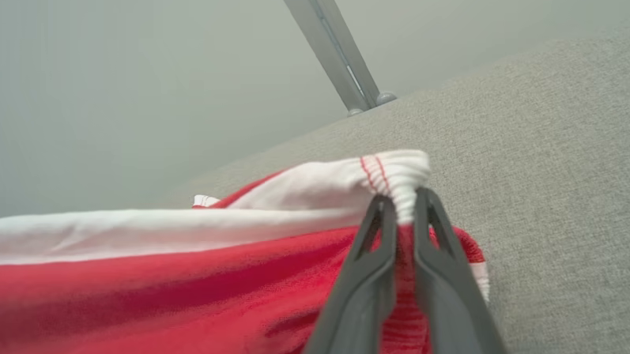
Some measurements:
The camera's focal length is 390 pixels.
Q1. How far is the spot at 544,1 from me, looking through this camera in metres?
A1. 0.560 meters

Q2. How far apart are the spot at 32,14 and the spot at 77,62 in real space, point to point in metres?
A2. 0.100 meters

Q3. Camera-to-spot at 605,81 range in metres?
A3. 0.234 meters

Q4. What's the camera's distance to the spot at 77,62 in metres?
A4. 0.803 meters

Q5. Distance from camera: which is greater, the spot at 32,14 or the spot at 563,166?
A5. The spot at 32,14

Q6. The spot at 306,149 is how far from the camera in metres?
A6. 0.398 meters

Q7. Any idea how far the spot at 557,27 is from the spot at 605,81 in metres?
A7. 0.432 meters

